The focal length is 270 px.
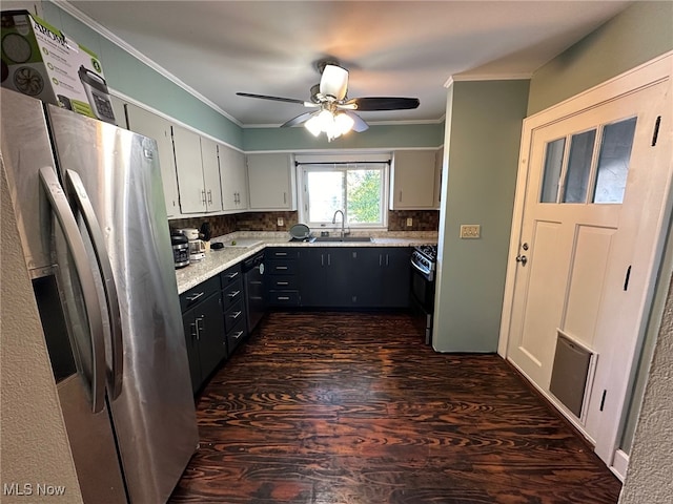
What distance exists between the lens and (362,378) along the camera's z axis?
220 cm

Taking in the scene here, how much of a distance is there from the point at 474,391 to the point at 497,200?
1.53 meters

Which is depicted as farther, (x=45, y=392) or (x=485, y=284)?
(x=485, y=284)

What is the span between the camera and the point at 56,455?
1.65 ft

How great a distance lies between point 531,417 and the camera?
1.80m

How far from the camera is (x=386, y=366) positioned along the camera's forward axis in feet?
7.72

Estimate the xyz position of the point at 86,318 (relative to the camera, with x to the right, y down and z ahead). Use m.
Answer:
(-0.78, 0.21, 0.85)

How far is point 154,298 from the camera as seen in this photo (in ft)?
3.84

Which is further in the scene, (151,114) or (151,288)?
(151,114)

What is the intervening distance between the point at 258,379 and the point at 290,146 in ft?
9.04

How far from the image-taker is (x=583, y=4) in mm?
1347

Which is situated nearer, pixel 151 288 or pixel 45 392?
pixel 45 392

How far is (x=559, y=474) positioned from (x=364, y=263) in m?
2.34

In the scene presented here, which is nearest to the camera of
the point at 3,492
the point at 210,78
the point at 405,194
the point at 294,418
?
the point at 3,492

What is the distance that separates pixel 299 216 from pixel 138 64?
2.37 metres

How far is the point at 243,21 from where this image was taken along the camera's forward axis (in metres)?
1.47

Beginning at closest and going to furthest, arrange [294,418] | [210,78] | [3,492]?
[3,492]
[294,418]
[210,78]

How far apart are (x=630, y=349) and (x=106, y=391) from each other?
2268 mm

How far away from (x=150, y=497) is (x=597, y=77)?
306cm

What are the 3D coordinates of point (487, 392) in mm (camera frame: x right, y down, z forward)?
(1124, 1046, 2031)

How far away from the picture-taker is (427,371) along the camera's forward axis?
229 cm

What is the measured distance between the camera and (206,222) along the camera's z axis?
10.3 ft

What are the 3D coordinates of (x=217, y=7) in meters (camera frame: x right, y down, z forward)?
(-0.60, -1.22, 1.36)
